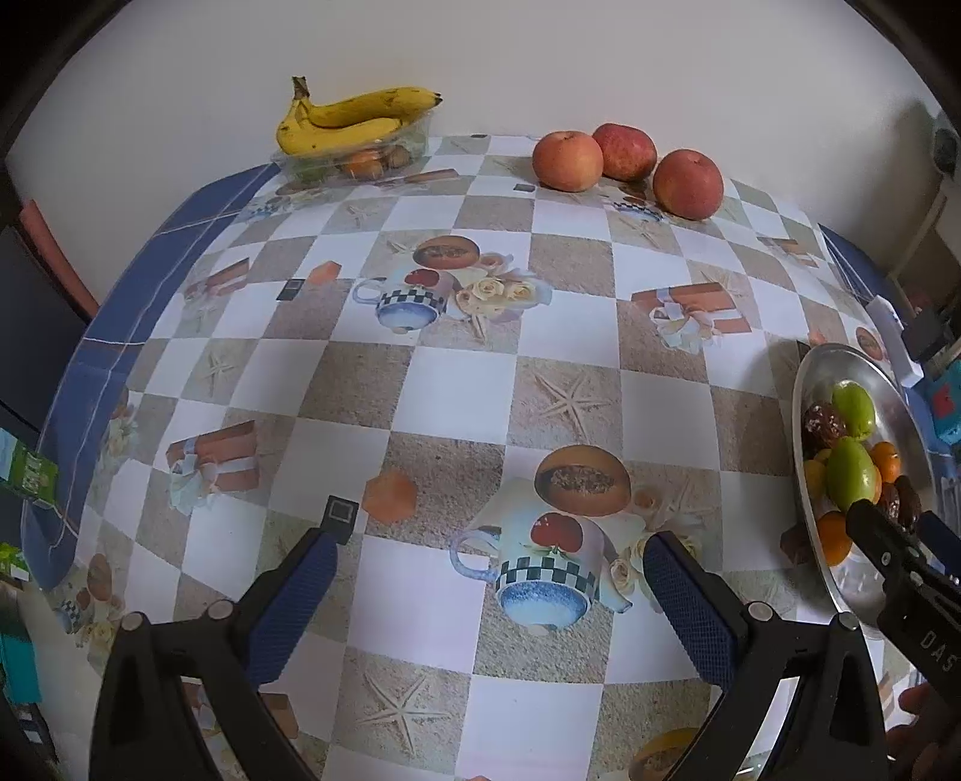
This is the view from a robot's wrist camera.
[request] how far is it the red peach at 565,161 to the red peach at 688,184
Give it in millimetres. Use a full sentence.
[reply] In the real scene, the red peach at 565,161 and the red peach at 688,184 are separated by 122 millimetres, point to point.
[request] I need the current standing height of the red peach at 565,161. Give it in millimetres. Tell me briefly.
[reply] The red peach at 565,161 rises 58 millimetres from the table.
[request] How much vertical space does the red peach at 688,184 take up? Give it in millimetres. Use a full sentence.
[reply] In this pose, the height of the red peach at 688,184 is 65 millimetres.
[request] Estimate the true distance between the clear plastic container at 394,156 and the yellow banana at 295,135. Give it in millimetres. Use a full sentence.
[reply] The distance from the clear plastic container at 394,156 to the yellow banana at 295,135 is 136 millimetres.
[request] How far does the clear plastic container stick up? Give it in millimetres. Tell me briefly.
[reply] The clear plastic container rises 41 millimetres from the table.
